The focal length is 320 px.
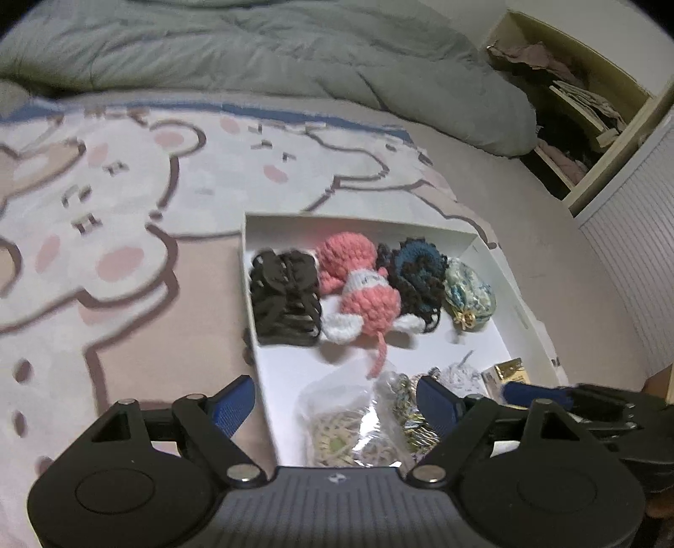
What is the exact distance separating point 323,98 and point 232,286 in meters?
0.602

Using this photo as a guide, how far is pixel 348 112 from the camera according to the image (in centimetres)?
62.6

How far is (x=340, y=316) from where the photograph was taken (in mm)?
256

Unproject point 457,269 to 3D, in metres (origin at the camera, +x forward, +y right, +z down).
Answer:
(0.361, 0.146, -0.048)

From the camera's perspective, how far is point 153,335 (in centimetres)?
22.6

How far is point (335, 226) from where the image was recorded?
322 mm

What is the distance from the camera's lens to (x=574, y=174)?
86.1cm

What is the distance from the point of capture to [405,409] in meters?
0.224

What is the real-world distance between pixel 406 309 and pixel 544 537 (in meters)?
0.274

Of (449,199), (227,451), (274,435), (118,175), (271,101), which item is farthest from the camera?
(271,101)

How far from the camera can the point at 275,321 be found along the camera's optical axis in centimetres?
24.8

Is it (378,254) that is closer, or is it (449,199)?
(378,254)

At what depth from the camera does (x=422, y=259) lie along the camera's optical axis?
31.5cm

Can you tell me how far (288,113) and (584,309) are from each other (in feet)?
2.538

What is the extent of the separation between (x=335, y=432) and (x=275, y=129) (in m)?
0.470

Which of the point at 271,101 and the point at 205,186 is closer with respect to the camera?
the point at 205,186

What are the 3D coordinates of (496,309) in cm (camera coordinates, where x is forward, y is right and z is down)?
(38.3, 21.4, 0.1)

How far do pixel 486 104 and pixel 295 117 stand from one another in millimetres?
729

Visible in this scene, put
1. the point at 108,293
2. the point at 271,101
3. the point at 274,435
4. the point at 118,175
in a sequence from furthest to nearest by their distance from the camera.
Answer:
1. the point at 271,101
2. the point at 118,175
3. the point at 108,293
4. the point at 274,435

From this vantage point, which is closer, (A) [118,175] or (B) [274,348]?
(B) [274,348]

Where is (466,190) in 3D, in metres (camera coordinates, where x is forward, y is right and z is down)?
(0.617, 0.285, -0.261)

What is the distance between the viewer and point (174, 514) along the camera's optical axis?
4.4 centimetres

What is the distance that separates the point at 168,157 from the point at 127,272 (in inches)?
7.64
